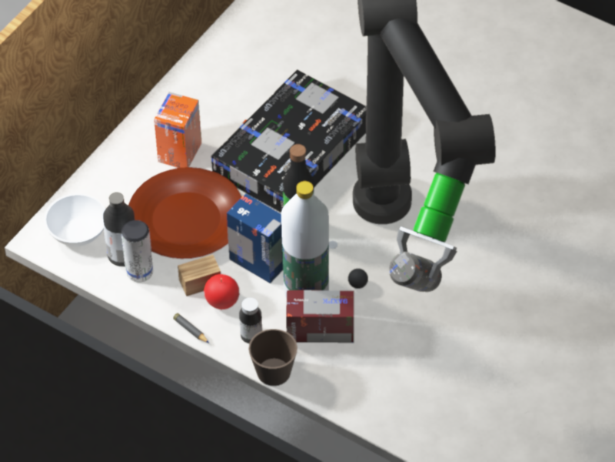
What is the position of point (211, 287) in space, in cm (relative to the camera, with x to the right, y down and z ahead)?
(-18.4, 10.8, 437.0)

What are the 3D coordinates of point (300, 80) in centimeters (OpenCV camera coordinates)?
(-1.5, -30.9, 470.1)

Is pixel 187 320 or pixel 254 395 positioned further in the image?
pixel 254 395

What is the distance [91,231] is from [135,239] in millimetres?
206

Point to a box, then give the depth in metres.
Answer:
(255, 238), 4.365 metres

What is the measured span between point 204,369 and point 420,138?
838mm

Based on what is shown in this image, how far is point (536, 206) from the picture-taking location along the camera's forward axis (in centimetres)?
456.1

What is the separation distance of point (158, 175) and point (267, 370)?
0.561 m

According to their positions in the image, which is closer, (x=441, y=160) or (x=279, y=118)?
(x=441, y=160)

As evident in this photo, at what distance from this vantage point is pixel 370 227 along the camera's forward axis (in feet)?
14.868

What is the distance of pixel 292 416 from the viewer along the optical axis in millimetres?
5079

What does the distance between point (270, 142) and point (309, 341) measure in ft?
1.520

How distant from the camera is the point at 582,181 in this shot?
4.601 metres

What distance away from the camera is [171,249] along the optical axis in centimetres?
448.6

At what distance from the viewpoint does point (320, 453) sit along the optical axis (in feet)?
16.461

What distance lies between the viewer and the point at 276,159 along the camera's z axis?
4567mm

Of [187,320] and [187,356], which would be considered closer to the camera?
[187,320]

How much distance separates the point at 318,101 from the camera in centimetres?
466.5
